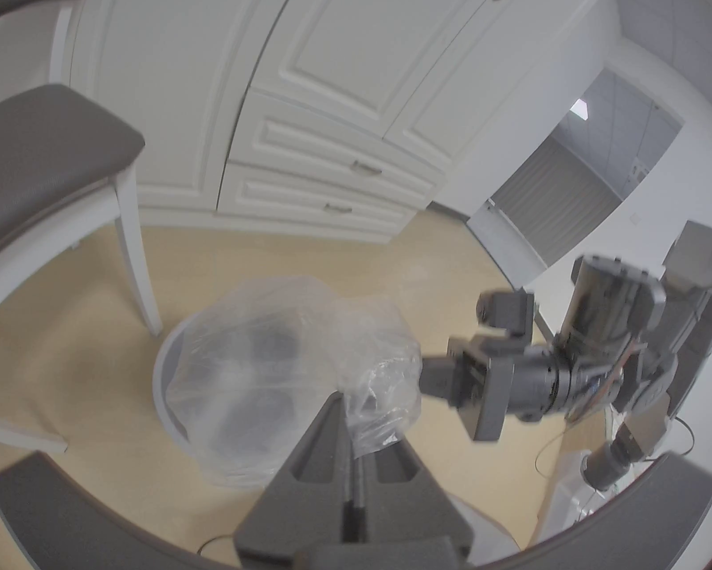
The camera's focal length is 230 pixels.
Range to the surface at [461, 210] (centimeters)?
about 217.8 centimeters

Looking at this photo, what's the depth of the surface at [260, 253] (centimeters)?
about 70.1 centimeters

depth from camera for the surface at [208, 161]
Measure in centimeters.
about 46.1 centimeters

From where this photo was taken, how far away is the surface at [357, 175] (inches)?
about 26.8 inches

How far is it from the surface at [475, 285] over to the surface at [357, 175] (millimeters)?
about 1205 millimeters

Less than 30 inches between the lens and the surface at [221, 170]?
yes

